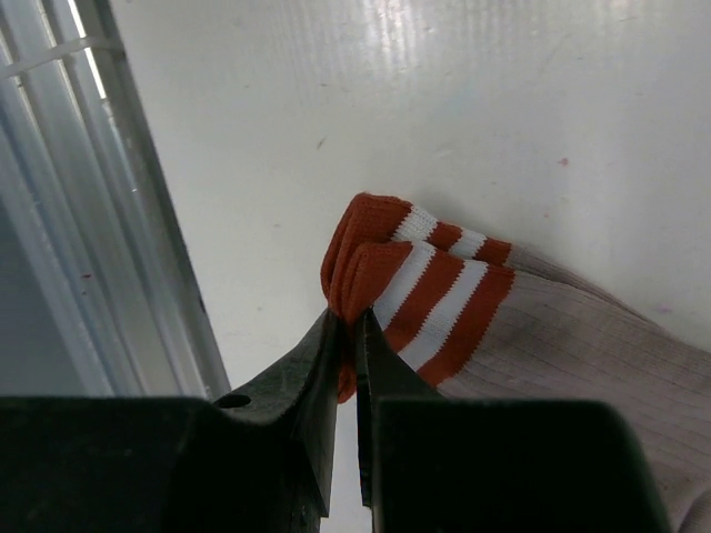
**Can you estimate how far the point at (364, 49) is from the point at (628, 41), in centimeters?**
8 centimetres

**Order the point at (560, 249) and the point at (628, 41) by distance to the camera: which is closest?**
The point at (628, 41)

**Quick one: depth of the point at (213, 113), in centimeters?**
17 centimetres

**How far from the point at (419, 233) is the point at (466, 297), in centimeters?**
3 centimetres

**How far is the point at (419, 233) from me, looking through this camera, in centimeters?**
14 centimetres

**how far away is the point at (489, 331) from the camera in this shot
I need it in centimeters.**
15 centimetres

